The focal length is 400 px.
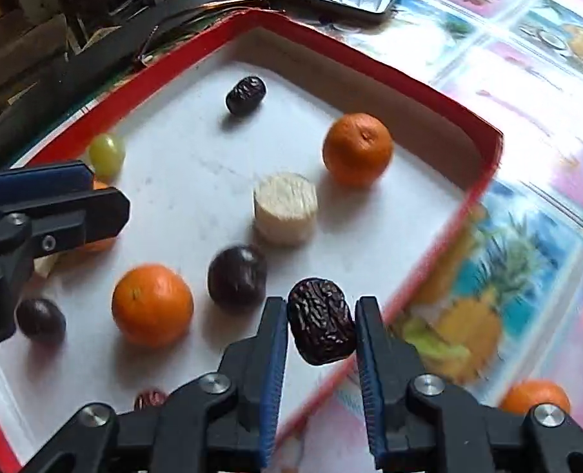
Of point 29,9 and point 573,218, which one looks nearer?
point 573,218

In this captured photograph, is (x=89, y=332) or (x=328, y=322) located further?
(x=89, y=332)

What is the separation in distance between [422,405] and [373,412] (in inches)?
0.41

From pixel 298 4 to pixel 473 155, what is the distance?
0.202m

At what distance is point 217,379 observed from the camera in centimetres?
8.2

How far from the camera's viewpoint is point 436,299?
17.8 centimetres

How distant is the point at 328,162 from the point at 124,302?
0.376 feet

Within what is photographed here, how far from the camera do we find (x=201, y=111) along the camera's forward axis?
0.790 ft

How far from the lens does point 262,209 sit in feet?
0.581

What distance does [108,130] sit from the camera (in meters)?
0.227

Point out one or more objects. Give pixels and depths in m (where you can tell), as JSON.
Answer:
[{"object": "green grape", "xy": [108, 152], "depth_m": 0.209}, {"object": "red-rimmed white tray", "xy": [458, 199]}, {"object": "wrinkled dark red date", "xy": [320, 319], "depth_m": 0.118}]

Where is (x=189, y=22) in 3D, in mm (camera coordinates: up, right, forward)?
(175, -87, 286)

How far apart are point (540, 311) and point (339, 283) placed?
10.3cm

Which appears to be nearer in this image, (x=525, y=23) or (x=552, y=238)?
(x=552, y=238)

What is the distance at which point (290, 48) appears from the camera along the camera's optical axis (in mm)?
252

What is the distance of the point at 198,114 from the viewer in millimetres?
240

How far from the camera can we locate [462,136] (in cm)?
20.3

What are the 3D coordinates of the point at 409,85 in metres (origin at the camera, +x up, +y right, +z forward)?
(0.086, 0.067, 0.208)
